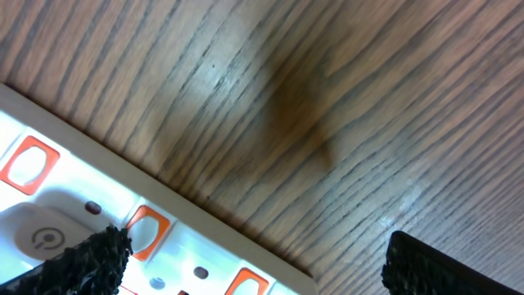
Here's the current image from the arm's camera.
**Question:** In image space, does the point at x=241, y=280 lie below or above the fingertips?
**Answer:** below

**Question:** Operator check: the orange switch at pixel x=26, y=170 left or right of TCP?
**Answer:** left

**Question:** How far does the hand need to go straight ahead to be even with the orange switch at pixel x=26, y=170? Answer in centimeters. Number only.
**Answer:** 2.1

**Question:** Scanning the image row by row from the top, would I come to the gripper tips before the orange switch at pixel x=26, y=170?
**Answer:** no

